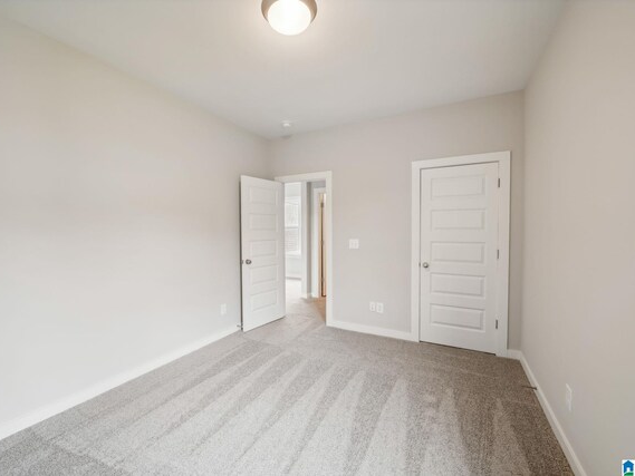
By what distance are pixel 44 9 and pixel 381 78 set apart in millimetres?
2389

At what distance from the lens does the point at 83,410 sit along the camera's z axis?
194 cm

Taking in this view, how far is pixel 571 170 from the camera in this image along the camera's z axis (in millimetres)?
1653

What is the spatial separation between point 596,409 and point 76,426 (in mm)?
2980

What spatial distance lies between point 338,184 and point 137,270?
245 cm

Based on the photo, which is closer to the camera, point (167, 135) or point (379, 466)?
point (379, 466)

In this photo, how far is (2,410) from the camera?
5.47 feet

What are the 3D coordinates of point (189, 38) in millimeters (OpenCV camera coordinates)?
(-905, -1402, 1904)

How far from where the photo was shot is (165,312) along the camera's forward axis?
269cm

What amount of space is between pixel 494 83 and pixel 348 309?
112 inches

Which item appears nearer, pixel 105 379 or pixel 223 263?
pixel 105 379

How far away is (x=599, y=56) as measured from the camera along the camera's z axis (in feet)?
4.42

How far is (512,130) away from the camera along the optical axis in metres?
2.80

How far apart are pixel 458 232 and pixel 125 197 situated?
3252 millimetres

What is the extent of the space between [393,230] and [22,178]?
326 centimetres

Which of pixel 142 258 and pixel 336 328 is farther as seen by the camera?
pixel 336 328

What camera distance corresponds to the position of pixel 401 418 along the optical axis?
1.93 meters

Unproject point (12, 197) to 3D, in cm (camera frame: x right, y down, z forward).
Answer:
(-196, -26, 170)

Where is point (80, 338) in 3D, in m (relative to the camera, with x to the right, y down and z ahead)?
(-1.81, 0.77, 2.04)

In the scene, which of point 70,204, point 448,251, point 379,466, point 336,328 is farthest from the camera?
point 336,328

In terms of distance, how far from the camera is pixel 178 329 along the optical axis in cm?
281

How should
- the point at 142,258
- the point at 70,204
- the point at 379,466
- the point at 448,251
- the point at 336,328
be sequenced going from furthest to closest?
the point at 336,328 → the point at 448,251 → the point at 142,258 → the point at 70,204 → the point at 379,466

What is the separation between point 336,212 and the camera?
12.0ft
